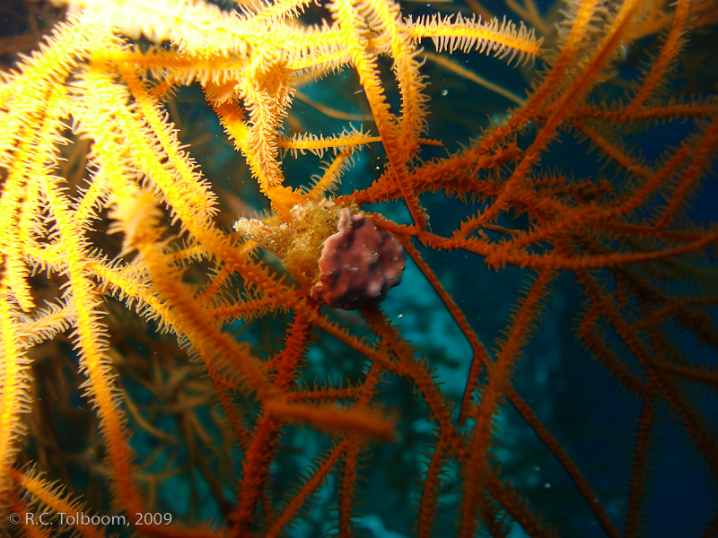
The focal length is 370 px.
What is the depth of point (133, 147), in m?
0.070
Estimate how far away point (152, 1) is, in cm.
6.2
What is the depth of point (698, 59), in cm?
11.6
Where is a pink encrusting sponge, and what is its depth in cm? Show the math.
Pixel: (358, 264)
Opposite edges: (337, 308), (376, 225)
Size in pixels = √((376 − 337)² + (308 − 225)²) = 92 px
True size ≈ 2.1 cm
Depth = focal length × true size ÷ size in pixels = 370 × 2.1 ÷ 92 = 8.4 cm
